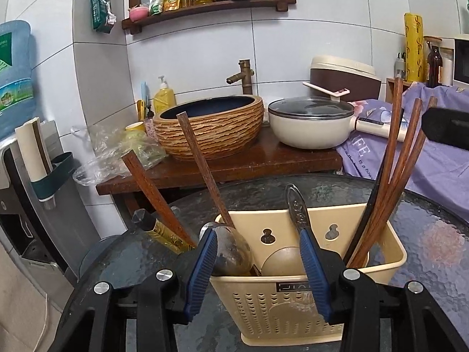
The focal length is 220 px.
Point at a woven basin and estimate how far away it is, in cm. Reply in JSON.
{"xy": [210, 128], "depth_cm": 58.6}
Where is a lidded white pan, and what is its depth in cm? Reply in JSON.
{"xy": [310, 124], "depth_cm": 58.8}
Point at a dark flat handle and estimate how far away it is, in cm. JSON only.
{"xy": [296, 206], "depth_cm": 17.3}
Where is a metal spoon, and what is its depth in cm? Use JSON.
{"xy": [232, 251], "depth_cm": 15.6}
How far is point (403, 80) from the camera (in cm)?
88.4
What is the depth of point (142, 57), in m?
0.816
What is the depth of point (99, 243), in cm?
69.2
